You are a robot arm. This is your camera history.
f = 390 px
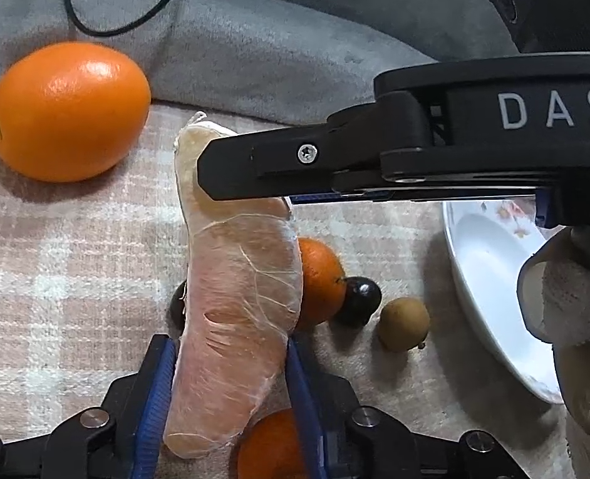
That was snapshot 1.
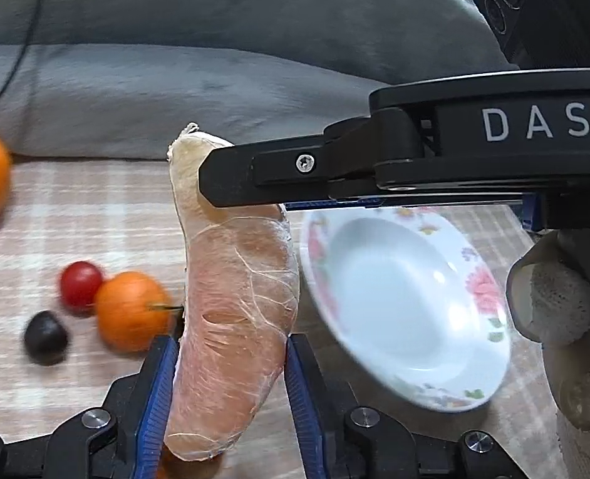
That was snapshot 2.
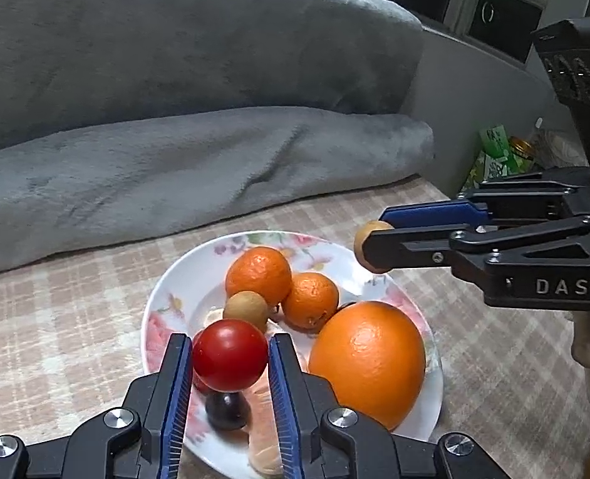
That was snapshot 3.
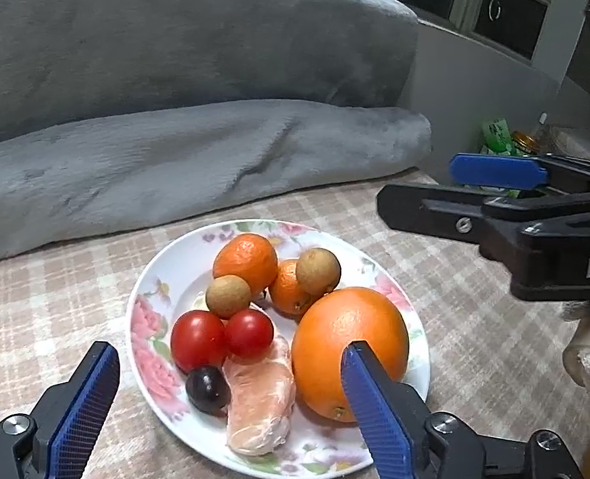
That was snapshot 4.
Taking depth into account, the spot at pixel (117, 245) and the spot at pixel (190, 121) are 118mm apart.
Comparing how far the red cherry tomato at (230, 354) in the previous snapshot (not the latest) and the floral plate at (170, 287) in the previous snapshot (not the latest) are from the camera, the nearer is the red cherry tomato.
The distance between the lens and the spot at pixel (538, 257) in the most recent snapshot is 88mm.
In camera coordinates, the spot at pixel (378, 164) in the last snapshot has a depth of 426mm.
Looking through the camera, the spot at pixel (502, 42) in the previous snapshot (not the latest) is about 1588mm away.
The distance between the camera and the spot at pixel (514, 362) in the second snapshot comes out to 290mm.
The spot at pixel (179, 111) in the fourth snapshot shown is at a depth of 299mm.
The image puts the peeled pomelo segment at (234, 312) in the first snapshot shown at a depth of 116mm.
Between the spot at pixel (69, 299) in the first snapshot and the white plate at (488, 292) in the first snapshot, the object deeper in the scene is the white plate at (488, 292) in the first snapshot.
